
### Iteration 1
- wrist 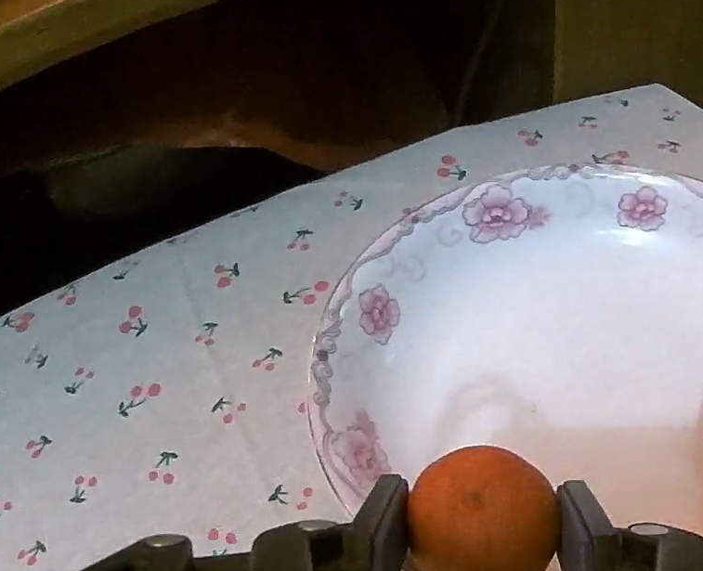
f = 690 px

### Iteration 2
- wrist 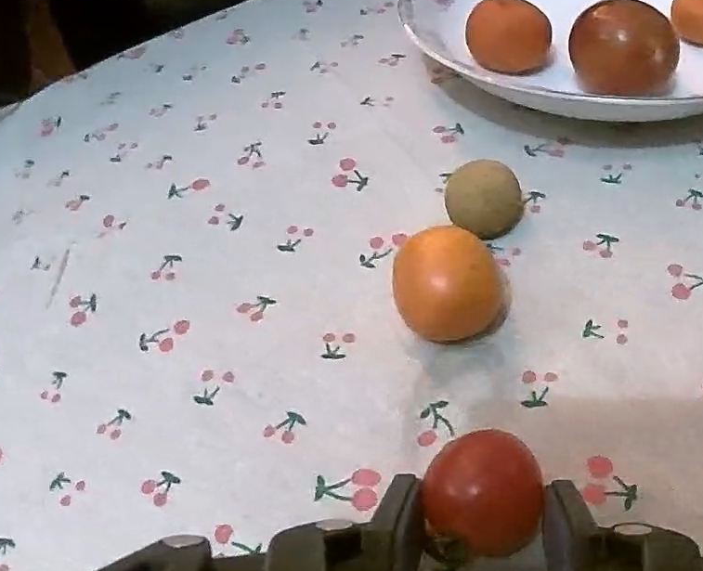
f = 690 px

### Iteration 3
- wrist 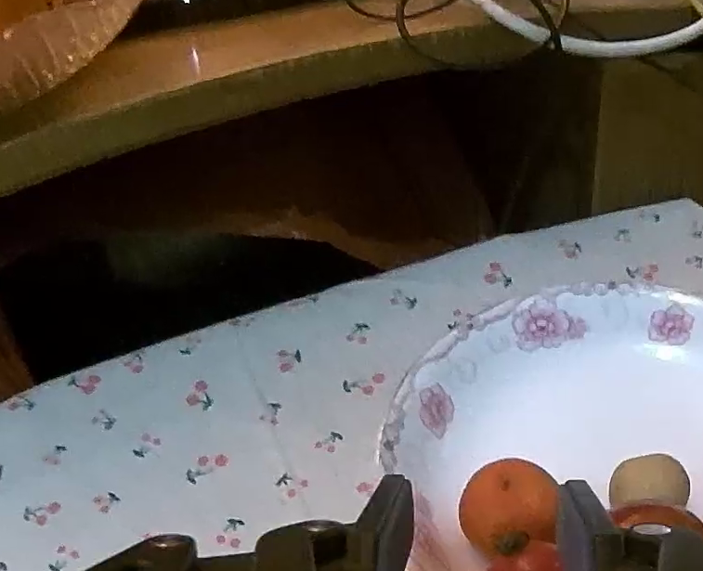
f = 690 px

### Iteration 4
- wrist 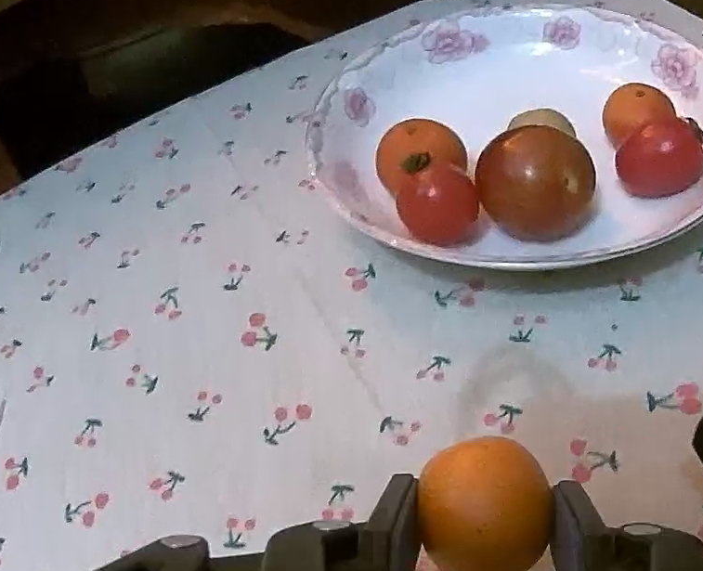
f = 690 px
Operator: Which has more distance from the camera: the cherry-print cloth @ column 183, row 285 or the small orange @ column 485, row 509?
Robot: Of the pair the small orange @ column 485, row 509 and the cherry-print cloth @ column 183, row 285, the one farther out is the cherry-print cloth.
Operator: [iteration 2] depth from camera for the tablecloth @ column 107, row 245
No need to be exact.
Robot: The camera sees the tablecloth @ column 107, row 245 at a depth of 26 centimetres.
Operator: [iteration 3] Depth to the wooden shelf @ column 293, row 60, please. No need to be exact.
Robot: The z-distance from the camera to the wooden shelf @ column 293, row 60 is 28 centimetres.
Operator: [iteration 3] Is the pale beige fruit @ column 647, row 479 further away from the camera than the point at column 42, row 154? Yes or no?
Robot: no
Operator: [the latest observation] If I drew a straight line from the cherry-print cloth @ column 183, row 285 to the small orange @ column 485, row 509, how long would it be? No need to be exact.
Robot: The distance from the cherry-print cloth @ column 183, row 285 to the small orange @ column 485, row 509 is 19 centimetres.
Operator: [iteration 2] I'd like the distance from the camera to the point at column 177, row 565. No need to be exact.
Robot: In camera coordinates, the point at column 177, row 565 has a depth of 9 centimetres.
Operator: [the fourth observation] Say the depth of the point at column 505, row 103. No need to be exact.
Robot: The depth of the point at column 505, row 103 is 31 centimetres.
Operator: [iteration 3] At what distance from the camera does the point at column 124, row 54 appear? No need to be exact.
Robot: The camera depth at the point at column 124, row 54 is 33 centimetres.
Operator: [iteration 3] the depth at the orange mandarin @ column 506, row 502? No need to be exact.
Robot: The image puts the orange mandarin @ column 506, row 502 at a depth of 20 centimetres.
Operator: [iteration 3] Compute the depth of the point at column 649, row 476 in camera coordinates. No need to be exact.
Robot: From the lens, the point at column 649, row 476 is about 21 centimetres away.
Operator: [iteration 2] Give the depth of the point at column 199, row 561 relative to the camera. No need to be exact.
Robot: Along the camera's viewing axis, the point at column 199, row 561 is 9 centimetres out.
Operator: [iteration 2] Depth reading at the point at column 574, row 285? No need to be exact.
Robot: The point at column 574, row 285 lies at roughly 21 centimetres from the camera.
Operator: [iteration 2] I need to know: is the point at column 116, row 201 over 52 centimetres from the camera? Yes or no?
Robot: no
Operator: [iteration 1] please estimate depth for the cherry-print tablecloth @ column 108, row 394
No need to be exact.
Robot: The distance between the camera and the cherry-print tablecloth @ column 108, row 394 comes out to 26 centimetres.
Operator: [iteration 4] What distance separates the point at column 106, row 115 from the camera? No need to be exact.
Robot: The point at column 106, row 115 has a depth from the camera of 46 centimetres.
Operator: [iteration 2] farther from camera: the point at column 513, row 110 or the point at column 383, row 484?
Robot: Looking at the point at column 513, row 110 and the point at column 383, row 484, the one further back is the point at column 513, row 110.
